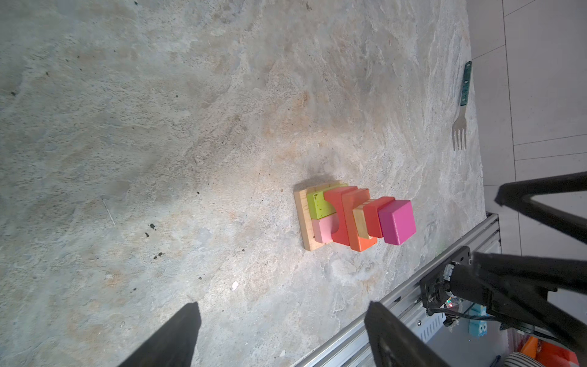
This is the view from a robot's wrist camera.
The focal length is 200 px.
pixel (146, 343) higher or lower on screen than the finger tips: lower
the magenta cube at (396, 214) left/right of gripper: right
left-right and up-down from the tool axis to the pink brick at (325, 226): 2.2 in right, 2.3 in down
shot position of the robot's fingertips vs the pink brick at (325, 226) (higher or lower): lower
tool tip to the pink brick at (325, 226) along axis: 5.9 in
